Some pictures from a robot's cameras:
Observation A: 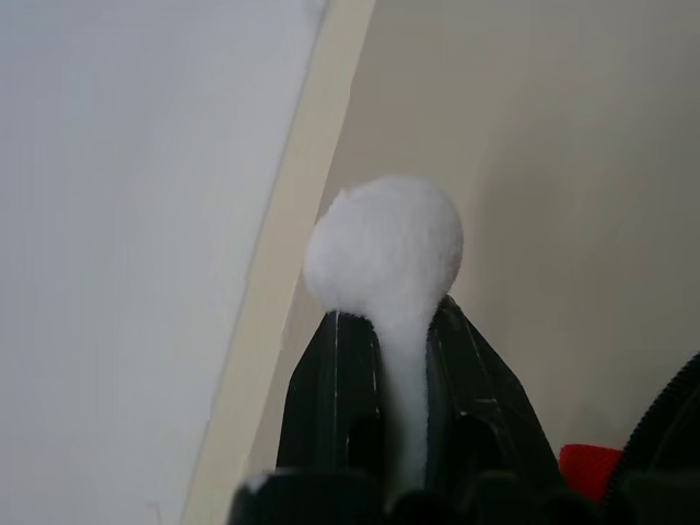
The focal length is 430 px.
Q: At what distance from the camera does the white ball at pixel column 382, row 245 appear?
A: About 3.0 inches
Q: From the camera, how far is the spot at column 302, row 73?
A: About 23.0 inches
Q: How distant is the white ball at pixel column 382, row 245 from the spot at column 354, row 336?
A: About 0.7 inches
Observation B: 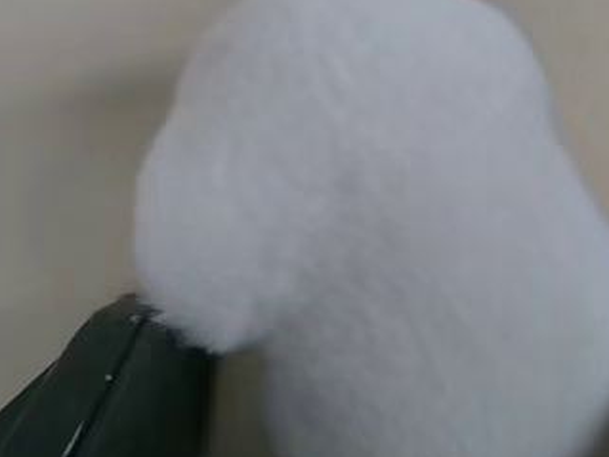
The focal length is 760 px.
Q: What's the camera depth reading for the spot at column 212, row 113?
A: About 3.2 inches
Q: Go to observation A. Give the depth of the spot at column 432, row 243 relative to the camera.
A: About 3.0 inches
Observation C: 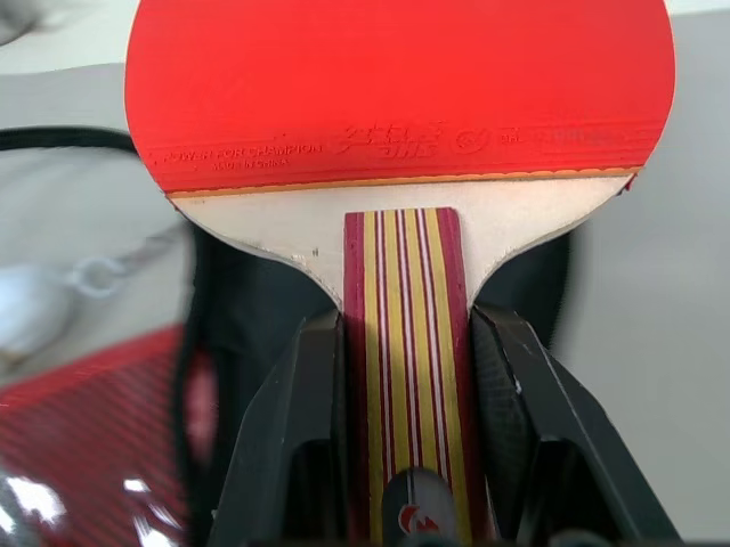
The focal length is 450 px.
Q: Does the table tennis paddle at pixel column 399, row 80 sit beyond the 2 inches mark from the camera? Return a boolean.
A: True
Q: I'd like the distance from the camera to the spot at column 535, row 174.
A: About 4.1 inches
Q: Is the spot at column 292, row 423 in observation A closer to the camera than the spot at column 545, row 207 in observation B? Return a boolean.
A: True
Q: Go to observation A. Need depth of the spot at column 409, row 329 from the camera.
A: About 2.8 inches
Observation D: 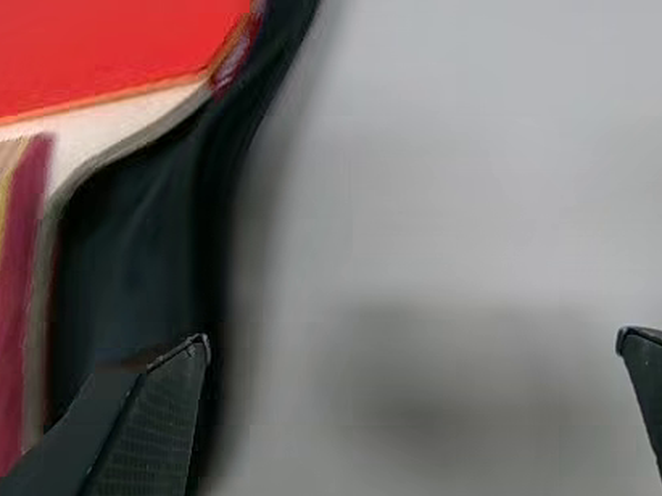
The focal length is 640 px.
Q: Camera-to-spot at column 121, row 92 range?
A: About 7.2 inches
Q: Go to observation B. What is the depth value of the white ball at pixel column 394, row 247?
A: About 3.1 inches
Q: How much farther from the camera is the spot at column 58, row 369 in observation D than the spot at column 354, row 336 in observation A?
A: 3.4 inches
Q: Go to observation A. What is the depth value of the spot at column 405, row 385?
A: About 2.7 inches
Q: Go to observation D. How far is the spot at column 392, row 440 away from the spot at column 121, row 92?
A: About 4.8 inches
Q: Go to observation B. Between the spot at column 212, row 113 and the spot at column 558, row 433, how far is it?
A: About 2.0 inches
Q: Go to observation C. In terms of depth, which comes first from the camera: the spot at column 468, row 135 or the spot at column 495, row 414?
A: The spot at column 495, row 414
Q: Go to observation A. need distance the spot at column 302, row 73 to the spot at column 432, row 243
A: About 22.6 inches
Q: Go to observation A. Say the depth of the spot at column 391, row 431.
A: About 2.7 inches
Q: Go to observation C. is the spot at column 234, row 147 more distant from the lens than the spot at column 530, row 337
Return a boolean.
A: True
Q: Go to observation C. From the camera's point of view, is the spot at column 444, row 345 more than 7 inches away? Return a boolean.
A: False
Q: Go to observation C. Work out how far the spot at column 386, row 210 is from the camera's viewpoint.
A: About 4.0 inches
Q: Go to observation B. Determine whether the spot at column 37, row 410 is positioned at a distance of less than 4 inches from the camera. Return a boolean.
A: True
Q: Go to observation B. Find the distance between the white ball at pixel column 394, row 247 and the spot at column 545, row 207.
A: About 0.7 inches
